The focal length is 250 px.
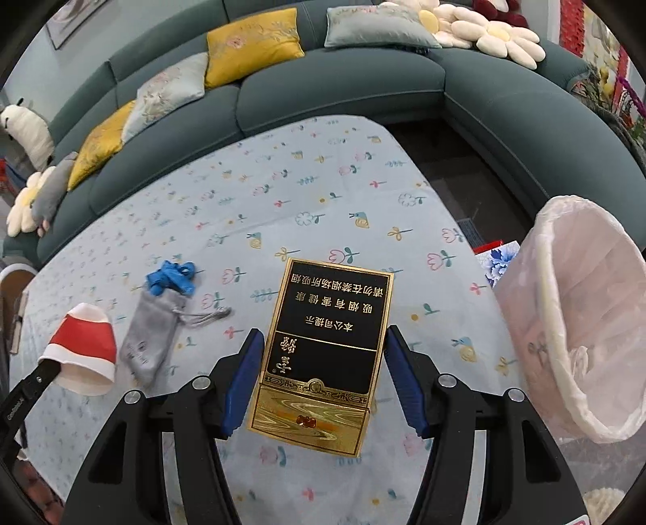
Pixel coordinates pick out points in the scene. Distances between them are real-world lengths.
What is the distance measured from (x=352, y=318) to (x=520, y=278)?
0.173 meters

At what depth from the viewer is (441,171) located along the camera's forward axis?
32.17 inches

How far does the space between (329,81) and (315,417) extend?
78.8cm

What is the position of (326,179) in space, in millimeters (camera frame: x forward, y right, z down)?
(249, 2, -95)

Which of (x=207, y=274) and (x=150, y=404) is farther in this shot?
(x=207, y=274)

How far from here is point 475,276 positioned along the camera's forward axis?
0.170 meters

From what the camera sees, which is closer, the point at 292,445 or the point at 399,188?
the point at 292,445

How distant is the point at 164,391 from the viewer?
0.167 m

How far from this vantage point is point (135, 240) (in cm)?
27.6

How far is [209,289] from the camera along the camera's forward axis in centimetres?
20.9

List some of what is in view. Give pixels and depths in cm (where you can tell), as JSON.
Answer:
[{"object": "crumpled blue glove", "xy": [172, 277], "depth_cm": 20.1}, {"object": "grey drawstring pouch", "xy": [151, 343], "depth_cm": 19.1}, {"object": "blue-and-white carton", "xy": [498, 263], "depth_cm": 40.7}, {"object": "black-and-gold cigarette box", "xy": [323, 355], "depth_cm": 10.8}, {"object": "pink liner", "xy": [585, 323]}]

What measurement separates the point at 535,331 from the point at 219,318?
0.258 meters

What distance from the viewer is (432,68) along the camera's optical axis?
0.560 metres

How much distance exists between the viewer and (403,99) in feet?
2.062

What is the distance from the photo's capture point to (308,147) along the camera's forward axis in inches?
11.30

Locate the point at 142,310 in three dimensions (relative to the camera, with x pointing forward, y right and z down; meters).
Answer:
(0.208, -0.189, 0.041)

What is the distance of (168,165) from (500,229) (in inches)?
43.29

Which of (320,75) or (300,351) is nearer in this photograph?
(300,351)
